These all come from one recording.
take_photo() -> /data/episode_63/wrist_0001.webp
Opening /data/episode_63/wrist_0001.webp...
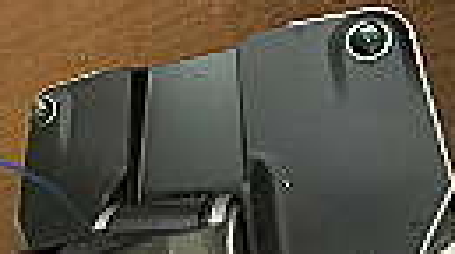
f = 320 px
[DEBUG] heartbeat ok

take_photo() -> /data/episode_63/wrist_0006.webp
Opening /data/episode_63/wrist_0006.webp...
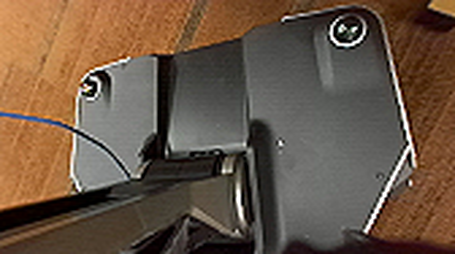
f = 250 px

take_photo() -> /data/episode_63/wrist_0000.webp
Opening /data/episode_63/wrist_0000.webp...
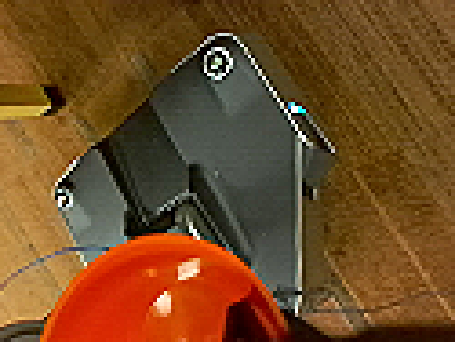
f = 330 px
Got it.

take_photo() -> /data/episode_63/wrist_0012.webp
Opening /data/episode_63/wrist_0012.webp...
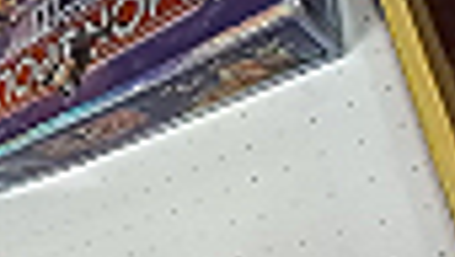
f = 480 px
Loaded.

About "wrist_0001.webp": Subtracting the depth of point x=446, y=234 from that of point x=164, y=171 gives 0.140 meters.
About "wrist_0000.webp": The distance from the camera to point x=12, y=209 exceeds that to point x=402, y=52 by 0.581 meters.
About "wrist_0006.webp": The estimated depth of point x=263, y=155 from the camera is 0.399 meters.
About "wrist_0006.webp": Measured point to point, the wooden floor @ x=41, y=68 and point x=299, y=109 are 1.105 meters apart.
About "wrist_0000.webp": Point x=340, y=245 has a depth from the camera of 0.877 meters.
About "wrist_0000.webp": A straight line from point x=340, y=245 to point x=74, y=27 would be 1.049 meters long.
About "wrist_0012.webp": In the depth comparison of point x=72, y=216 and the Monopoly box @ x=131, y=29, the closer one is the Monopoly box @ x=131, y=29.
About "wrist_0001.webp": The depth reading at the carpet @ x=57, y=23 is 0.808 meters.
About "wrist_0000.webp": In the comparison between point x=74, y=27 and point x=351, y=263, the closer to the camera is point x=351, y=263.
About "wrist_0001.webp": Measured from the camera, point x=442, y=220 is 0.362 meters away.
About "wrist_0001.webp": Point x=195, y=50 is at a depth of 0.753 meters.
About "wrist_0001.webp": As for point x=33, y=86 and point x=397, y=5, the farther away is point x=33, y=86.
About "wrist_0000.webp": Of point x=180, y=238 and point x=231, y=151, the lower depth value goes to point x=180, y=238.
